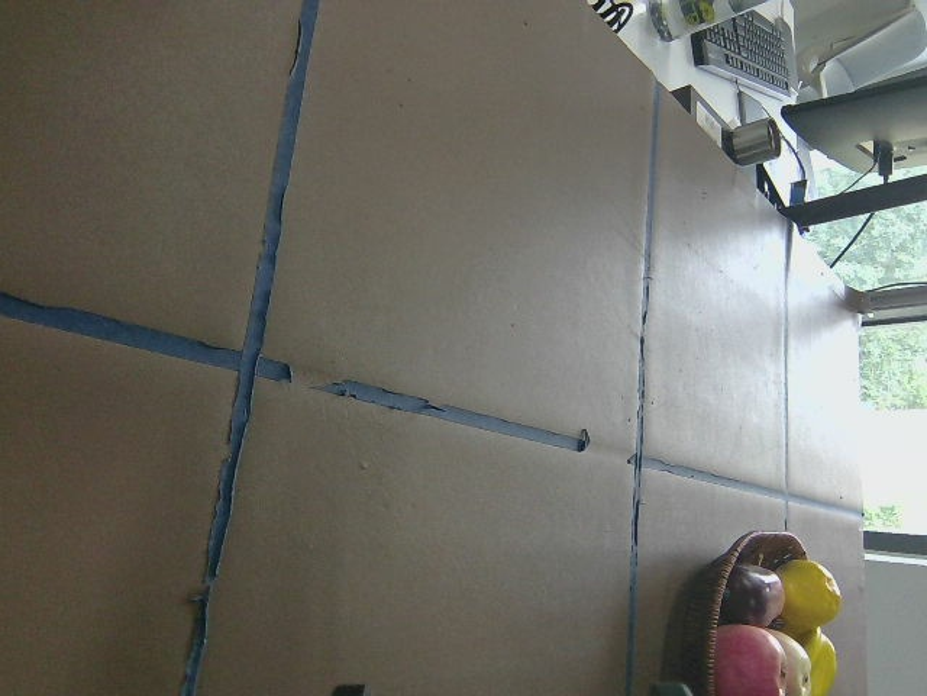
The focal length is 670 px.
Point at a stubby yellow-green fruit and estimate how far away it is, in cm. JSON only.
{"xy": [813, 593], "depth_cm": 71.3}
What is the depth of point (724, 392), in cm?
76.3
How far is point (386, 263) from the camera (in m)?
0.405
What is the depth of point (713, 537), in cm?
70.9
